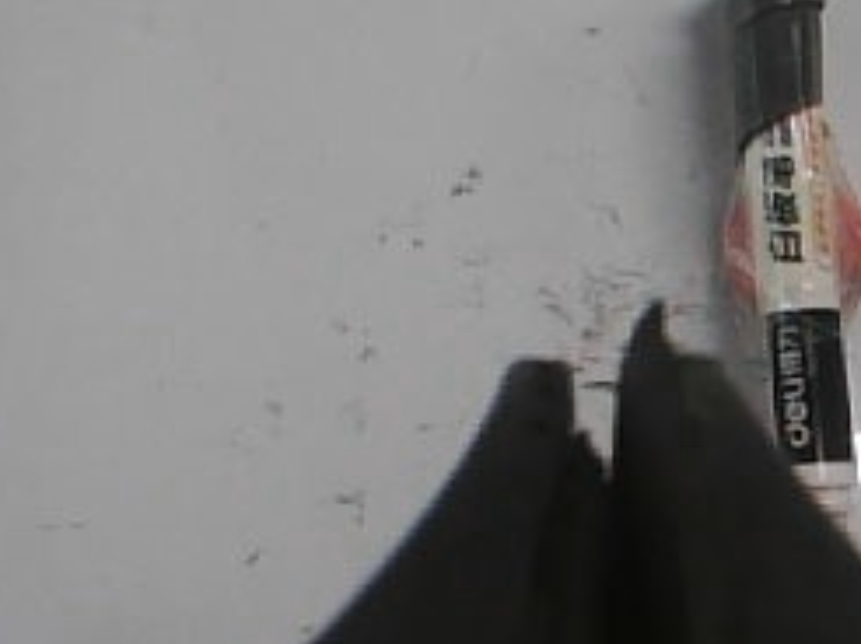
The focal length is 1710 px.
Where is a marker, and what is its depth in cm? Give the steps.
Position in the image: (799, 236)
Endpoints: (730, 216), (860, 208)
Apparent span = √((860 - 730)² + (216 - 208)²) = 130 px
True span ≈ 2.5 cm
Depth = focal length × true span / apparent span = 1710 × 2.5 / 130 = 32.9 cm
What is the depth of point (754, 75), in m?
0.33
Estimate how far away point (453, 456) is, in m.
0.34
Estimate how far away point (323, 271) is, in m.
0.35
